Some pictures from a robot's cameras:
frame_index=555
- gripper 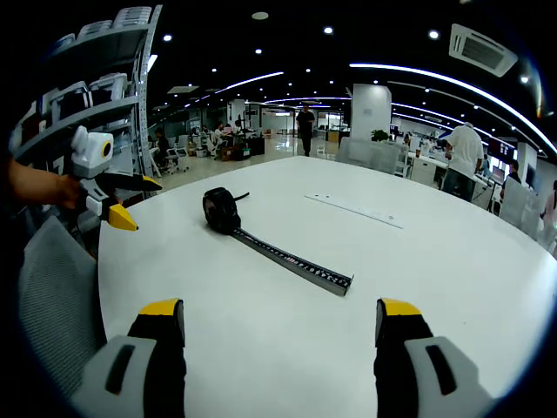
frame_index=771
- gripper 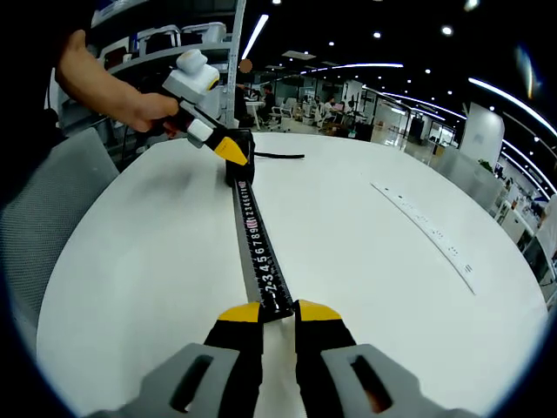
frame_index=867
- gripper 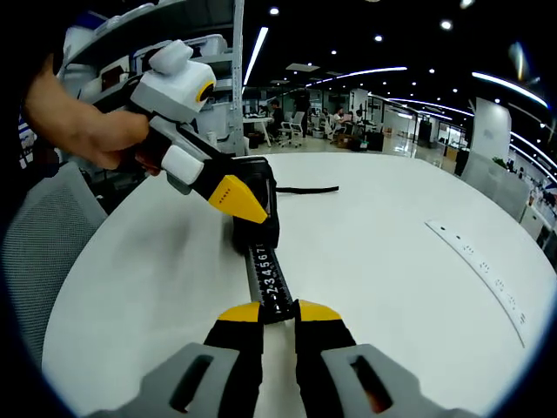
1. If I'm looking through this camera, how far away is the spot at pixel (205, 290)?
14.7 cm
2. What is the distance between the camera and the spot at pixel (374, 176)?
41.0 cm
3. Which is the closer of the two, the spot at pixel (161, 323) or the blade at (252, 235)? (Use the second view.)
The spot at pixel (161, 323)
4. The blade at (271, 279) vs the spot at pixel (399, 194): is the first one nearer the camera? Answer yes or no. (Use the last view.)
Yes
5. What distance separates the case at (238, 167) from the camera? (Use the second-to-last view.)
26.5 cm
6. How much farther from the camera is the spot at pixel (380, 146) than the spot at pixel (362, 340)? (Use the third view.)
416.3 cm
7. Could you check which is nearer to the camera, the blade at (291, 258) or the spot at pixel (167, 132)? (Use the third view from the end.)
The blade at (291, 258)
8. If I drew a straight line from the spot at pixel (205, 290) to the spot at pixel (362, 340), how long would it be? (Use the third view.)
13.8 cm
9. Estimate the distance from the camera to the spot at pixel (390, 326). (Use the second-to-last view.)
12.0 cm
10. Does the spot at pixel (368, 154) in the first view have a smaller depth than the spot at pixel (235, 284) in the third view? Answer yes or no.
No
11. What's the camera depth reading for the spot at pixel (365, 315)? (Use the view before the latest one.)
13.2 cm
